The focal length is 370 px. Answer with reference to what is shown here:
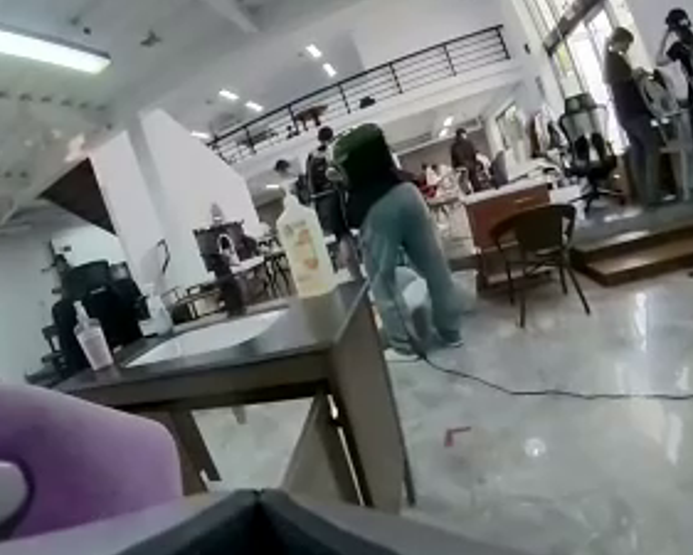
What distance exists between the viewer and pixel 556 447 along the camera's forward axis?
3.967 feet

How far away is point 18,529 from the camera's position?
0.09 m

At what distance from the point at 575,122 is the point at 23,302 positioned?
7.04 m

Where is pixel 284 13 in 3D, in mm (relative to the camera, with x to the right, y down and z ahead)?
(-434, -2309, 2896)

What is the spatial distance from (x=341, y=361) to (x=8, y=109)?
11.962ft

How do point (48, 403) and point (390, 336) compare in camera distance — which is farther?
point (390, 336)

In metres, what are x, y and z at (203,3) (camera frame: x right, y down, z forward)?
(-1.029, -2.238, 2.508)

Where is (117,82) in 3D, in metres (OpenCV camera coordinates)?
(-2.142, -1.987, 3.010)

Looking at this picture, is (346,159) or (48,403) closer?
(48,403)

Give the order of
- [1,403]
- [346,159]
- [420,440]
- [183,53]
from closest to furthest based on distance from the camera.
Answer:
[1,403], [420,440], [346,159], [183,53]

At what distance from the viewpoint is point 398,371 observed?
2.16 m

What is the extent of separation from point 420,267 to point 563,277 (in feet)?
4.10

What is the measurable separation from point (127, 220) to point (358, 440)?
4.28 metres

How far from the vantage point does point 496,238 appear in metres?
2.36

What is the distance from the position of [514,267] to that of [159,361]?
2644mm

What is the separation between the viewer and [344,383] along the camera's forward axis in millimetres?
631

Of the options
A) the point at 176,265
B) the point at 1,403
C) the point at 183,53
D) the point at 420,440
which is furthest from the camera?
the point at 176,265

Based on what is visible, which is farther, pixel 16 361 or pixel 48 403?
pixel 16 361

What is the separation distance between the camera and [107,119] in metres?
3.34

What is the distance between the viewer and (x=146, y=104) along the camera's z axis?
127.93 inches

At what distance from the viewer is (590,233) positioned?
9.895 feet

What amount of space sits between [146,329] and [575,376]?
1786 millimetres

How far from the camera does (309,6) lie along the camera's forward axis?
2.86m
